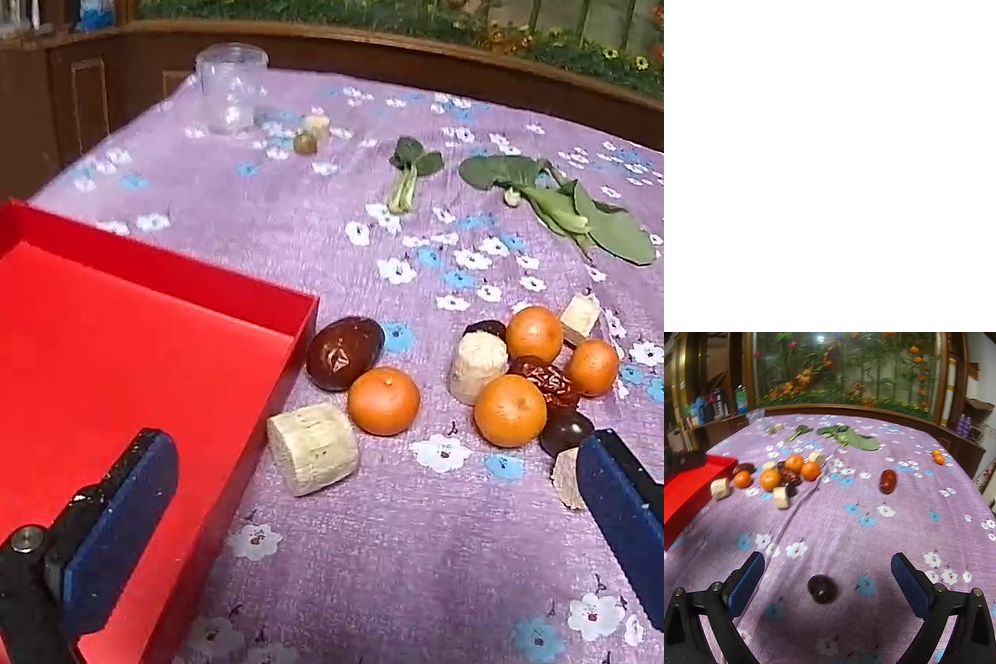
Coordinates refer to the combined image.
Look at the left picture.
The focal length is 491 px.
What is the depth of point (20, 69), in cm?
106.3
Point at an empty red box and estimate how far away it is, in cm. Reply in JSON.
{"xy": [47, 361], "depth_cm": 21.8}
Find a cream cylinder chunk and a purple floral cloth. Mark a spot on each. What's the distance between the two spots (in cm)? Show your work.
Cream cylinder chunk: pixel (314, 449), depth ≈ 19.0 cm
Purple floral cloth: pixel (421, 592), depth ≈ 17.0 cm
Offset in the image plane ≈ 7.2 cm
Depth offset = 19.0 − 17.0 = 2.0 cm
Distance = √(offset in the image plane² + depth offset²) = √(7.2² + 2.0²) = 7.5 cm
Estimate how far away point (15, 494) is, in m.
0.159
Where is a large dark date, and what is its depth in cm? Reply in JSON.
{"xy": [345, 353], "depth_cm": 24.1}
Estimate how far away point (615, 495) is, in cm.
8.3
